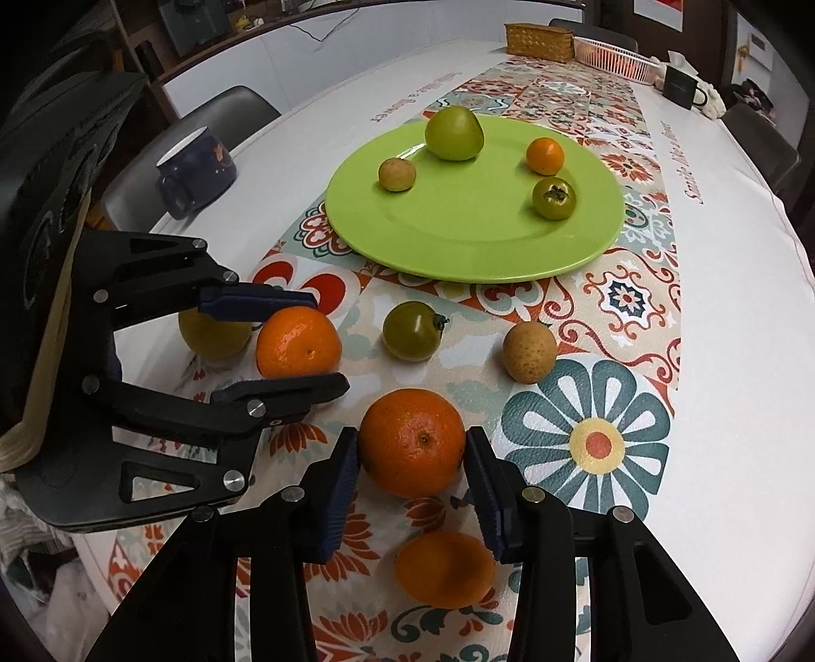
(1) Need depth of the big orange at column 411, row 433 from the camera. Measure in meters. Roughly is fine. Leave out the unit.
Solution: 0.10
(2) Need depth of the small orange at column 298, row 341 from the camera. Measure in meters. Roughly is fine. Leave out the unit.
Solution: 0.13
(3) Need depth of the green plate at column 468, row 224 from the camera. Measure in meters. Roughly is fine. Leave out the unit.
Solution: 0.19
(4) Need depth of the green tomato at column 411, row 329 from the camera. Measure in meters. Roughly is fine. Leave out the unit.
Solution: 0.14
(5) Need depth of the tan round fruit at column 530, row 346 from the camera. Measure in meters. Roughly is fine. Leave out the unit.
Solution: 0.13
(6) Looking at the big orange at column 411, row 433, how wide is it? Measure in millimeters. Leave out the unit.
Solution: 37
